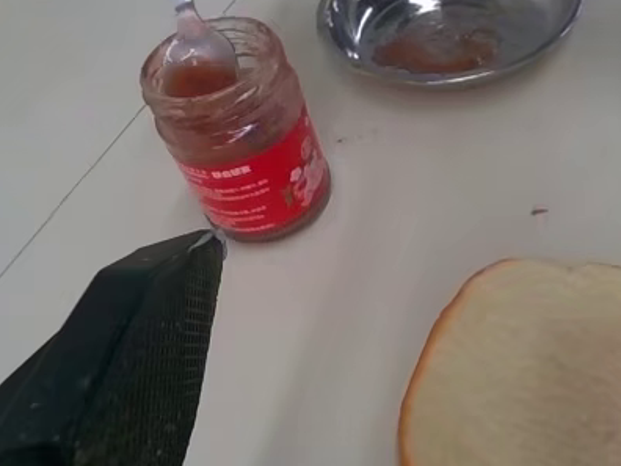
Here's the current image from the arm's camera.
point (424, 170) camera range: 26.9 cm
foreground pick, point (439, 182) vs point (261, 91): point (261, 91)
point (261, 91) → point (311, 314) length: 8.5 cm
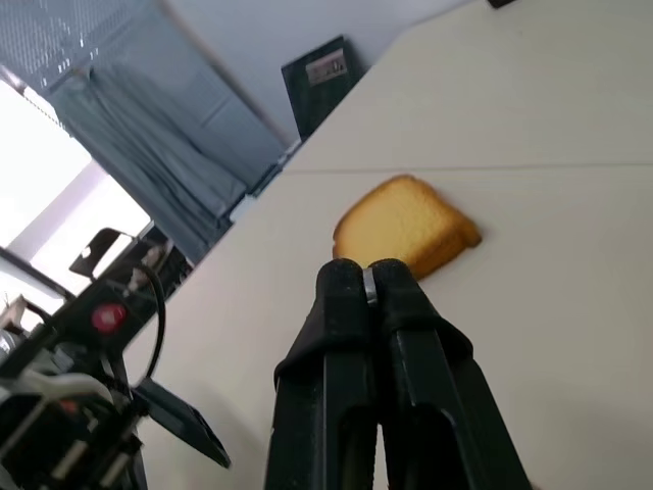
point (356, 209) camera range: 39.2 cm
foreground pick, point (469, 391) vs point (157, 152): point (469, 391)
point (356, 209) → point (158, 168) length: 103.2 cm
